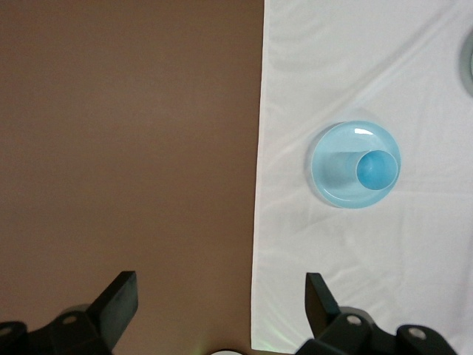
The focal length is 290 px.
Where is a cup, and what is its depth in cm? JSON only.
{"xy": [377, 169], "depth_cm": 55.7}
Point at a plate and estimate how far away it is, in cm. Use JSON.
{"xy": [337, 174], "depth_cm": 60.0}
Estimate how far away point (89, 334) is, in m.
0.10
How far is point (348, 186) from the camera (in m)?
0.60
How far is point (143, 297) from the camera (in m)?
0.67
